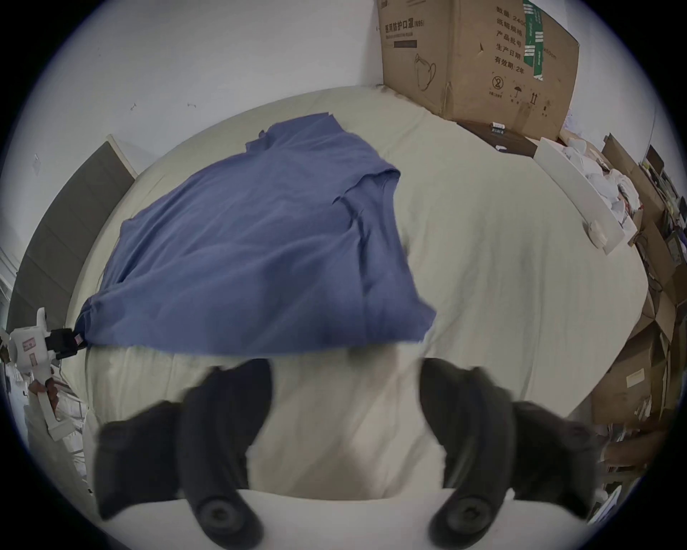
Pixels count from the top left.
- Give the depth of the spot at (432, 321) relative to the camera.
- Approx. 0.152 m.
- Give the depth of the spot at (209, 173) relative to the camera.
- Approx. 0.346 m.
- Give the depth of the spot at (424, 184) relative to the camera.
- Approx. 0.235 m.
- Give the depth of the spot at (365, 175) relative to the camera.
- Approx. 0.242 m.
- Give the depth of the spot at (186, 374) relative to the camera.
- Approx. 0.148 m.
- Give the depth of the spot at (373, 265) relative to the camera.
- Approx. 0.178 m.
